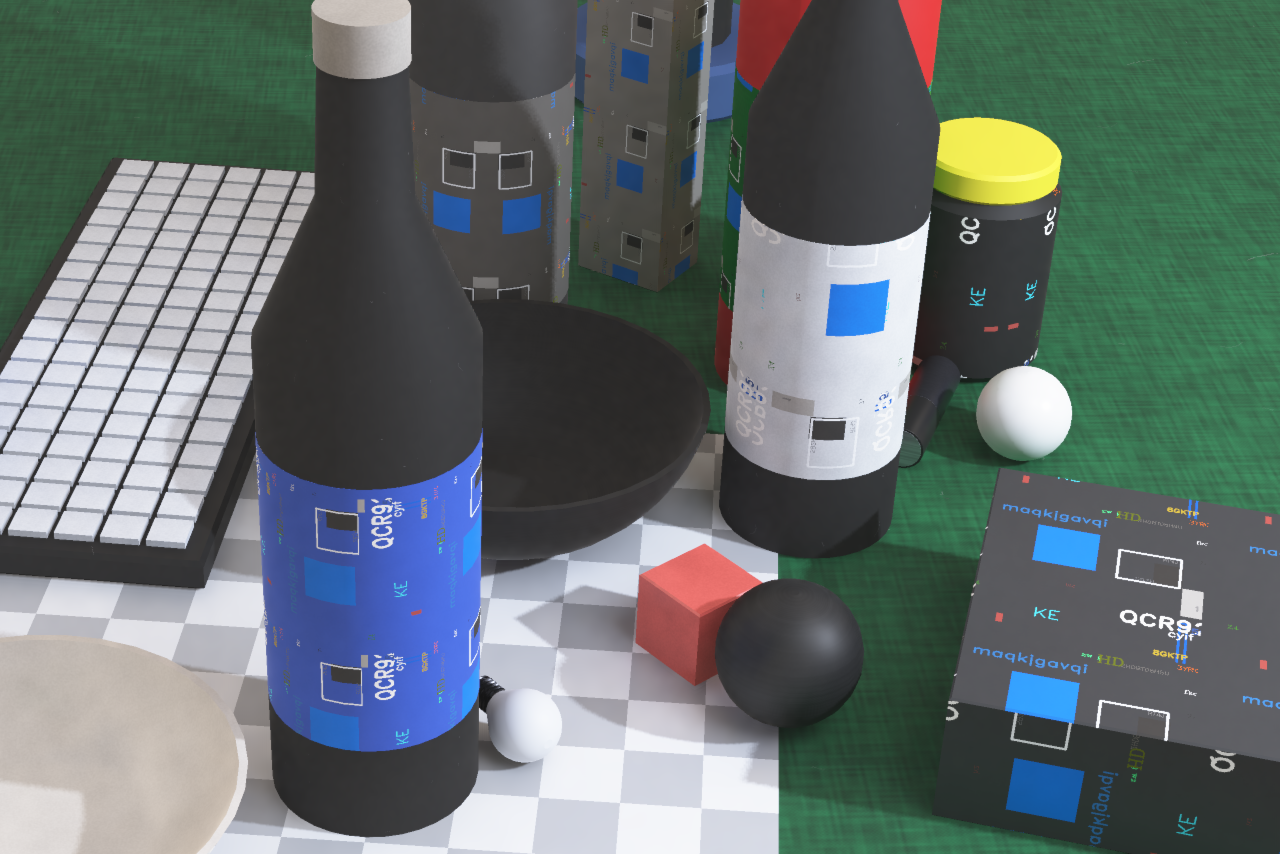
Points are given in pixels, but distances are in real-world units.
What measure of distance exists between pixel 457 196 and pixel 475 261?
0.033 meters

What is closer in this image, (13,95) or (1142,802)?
(1142,802)

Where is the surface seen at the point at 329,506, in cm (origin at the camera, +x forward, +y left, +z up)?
(77.1, 10.1, -2.6)

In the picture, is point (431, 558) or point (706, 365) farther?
point (706, 365)

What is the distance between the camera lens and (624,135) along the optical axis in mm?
1160

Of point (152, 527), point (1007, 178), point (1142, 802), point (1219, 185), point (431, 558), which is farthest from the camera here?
point (1219, 185)

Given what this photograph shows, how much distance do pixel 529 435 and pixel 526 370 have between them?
0.100 ft

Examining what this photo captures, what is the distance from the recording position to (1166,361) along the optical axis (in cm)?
115.9

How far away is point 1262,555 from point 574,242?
17.40 inches

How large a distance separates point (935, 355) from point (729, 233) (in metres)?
0.115

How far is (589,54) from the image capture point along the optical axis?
3.772ft

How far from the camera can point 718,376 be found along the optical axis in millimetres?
1128

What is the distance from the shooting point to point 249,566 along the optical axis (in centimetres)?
98.0

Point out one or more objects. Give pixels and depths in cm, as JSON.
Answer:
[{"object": "ball", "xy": [789, 653], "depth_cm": 87.3}, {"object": "bulb", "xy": [520, 721], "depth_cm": 86.8}]

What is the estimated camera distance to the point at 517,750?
2.855 feet

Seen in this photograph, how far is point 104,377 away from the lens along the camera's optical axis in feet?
3.504

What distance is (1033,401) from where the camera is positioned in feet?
3.447

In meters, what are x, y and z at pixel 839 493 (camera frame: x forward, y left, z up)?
(0.987, -0.083, -0.028)
